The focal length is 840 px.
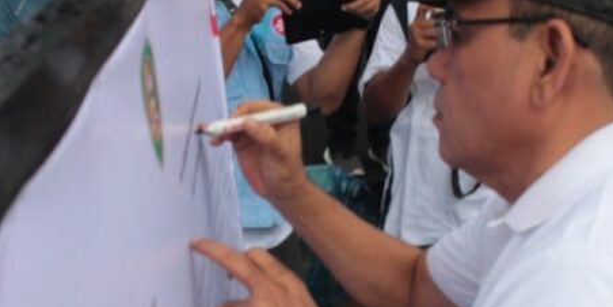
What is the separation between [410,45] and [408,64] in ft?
0.18

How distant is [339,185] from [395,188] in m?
0.45

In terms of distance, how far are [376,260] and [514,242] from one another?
51cm

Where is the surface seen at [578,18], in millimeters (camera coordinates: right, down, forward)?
(303, -150, 933)

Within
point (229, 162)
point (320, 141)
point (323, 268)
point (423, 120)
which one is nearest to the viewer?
point (229, 162)

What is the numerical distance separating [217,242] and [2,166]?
0.71m

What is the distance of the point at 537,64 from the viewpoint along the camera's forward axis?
3.16 ft

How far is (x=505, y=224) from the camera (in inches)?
44.2

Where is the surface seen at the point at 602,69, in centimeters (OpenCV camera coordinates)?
(33, -9, 94)

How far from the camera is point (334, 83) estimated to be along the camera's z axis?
2.10 m

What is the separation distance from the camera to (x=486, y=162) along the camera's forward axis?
1051mm

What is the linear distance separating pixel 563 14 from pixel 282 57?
3.92 feet

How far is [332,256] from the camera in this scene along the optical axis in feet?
4.75

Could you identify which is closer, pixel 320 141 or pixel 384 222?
pixel 384 222

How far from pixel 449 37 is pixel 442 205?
1028 mm

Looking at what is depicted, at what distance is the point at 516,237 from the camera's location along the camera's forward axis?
971 mm

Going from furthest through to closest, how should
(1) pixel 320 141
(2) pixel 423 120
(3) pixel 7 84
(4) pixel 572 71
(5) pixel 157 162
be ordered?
(1) pixel 320 141, (2) pixel 423 120, (4) pixel 572 71, (5) pixel 157 162, (3) pixel 7 84

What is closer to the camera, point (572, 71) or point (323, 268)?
point (572, 71)

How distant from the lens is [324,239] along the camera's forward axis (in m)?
1.44

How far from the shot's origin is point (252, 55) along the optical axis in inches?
77.8

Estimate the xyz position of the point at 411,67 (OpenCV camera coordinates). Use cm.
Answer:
(26, -21, 205)

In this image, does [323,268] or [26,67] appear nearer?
[26,67]

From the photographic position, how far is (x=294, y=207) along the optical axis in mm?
1395
